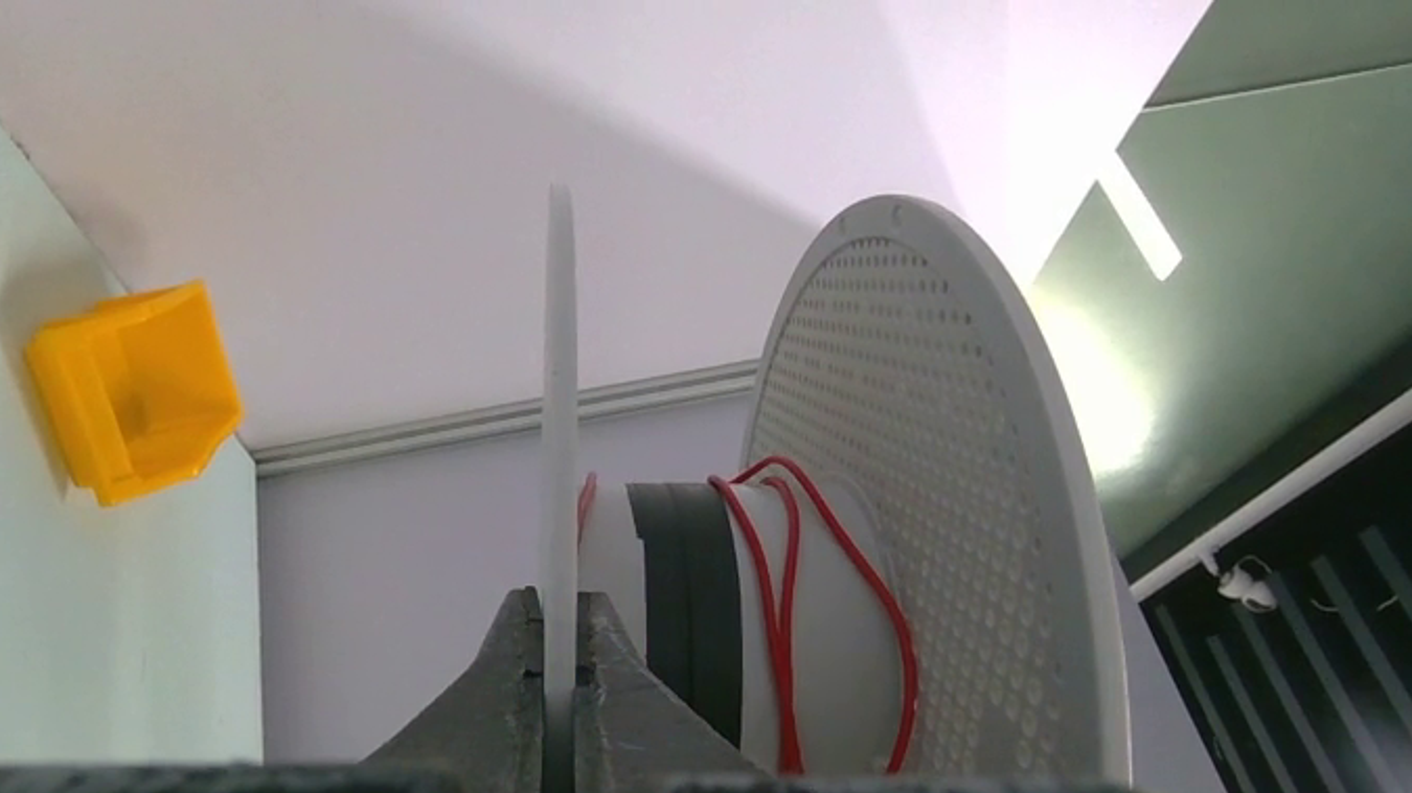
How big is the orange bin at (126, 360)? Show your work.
Physical span ≈ 12.6 cm
Opposite edges: (108, 302), (171, 484)
Apparent span = √((171 − 108)² + (484 − 302)²) = 193 px
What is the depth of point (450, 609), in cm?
99.1
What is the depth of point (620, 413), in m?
1.07
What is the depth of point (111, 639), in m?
0.62
